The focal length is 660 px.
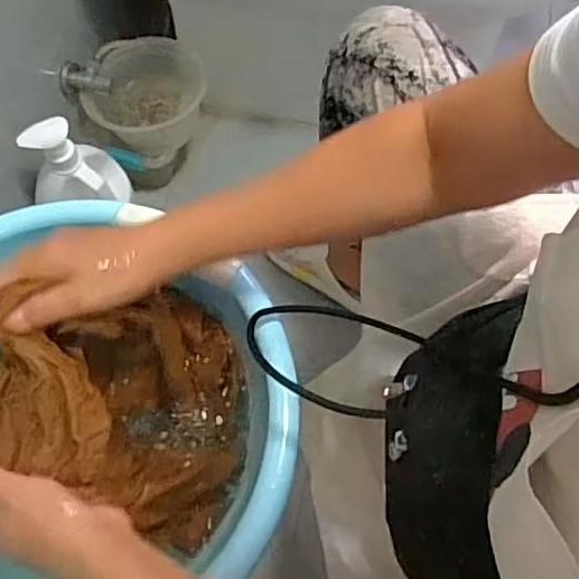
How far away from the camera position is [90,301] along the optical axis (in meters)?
0.441

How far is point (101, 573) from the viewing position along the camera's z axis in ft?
1.267

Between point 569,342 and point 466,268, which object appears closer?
point 569,342

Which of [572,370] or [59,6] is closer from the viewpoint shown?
[572,370]

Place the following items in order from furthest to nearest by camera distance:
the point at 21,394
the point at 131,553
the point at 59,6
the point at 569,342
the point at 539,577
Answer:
the point at 59,6 > the point at 21,394 > the point at 131,553 > the point at 569,342 > the point at 539,577

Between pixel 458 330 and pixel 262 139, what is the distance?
0.684 meters

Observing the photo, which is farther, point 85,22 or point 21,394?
point 85,22

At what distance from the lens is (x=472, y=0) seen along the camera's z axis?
0.787 metres

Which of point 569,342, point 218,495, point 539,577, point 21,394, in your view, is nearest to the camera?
point 539,577

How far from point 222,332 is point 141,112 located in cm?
51.0

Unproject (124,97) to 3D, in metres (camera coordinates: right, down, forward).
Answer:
(-0.243, -0.283, 0.948)

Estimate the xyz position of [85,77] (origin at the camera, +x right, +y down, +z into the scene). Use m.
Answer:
(-0.286, -0.298, 0.900)

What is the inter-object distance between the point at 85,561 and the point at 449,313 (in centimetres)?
33.3

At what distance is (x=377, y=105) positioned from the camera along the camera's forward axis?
574 millimetres

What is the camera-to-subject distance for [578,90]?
0.289 metres

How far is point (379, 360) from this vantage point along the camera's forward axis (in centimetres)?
60.7

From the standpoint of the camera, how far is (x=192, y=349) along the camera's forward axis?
1.850 feet

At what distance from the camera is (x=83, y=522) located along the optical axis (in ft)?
1.324

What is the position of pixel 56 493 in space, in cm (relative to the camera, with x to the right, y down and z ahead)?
(-14.2, 12.3, 41.4)

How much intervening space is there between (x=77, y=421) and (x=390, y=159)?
0.264 metres

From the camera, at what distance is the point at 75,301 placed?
0.440 metres

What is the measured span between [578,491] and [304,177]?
248 millimetres

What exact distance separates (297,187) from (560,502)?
0.801 feet
